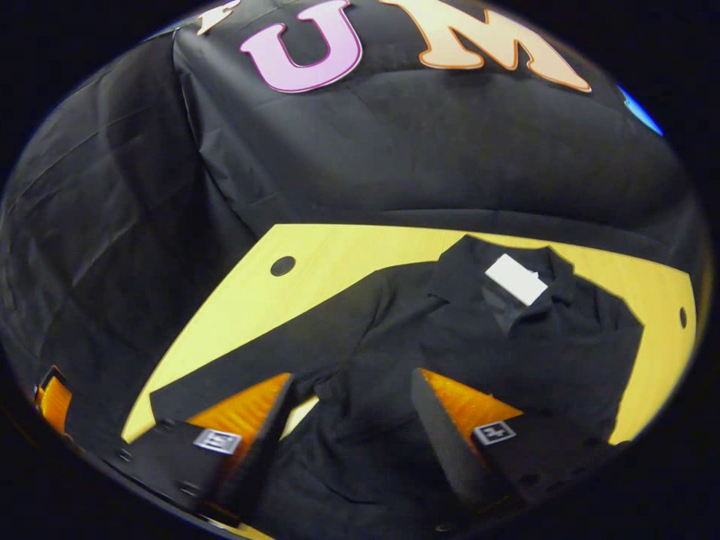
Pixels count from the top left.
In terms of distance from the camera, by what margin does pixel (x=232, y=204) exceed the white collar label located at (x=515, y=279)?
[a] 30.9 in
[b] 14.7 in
[b] 14.7 in
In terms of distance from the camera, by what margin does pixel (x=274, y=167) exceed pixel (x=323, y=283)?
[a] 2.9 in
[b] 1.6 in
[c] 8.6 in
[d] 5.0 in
[c] 8.6 in
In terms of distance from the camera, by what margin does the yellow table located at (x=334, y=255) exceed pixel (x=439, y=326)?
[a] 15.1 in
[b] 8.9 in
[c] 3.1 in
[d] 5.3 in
[d] 5.3 in
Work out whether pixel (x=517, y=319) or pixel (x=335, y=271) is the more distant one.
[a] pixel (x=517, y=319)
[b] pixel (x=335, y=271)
[b] pixel (x=335, y=271)
